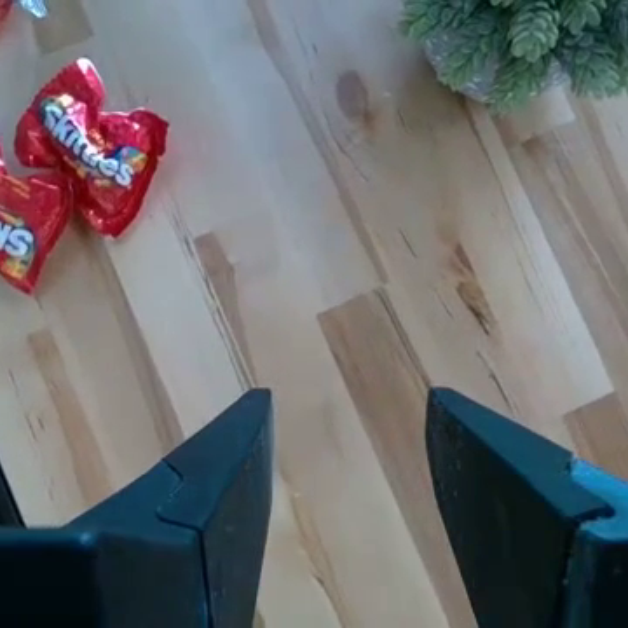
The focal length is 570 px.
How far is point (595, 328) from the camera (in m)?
0.30
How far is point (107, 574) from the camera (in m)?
0.04
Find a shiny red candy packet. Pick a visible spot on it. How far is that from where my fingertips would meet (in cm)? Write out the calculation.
Where the fingertips would meet: at (359, 409), depth ≈ 10.9 cm
Shiny red candy packet: at (93, 142), depth ≈ 28.5 cm
Ahead = object depth − fingertip depth = 28.5 − 10.9 = 17.6 cm
Right of the fingertips ≈ -11.8 cm
Down from the fingertips ≈ -10.5 cm
Distance = √(ahead² + right² + down²) = √(17.6² + (-11.8)² + (-10.5)²) = 23.6 cm
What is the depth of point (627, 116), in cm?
31.2
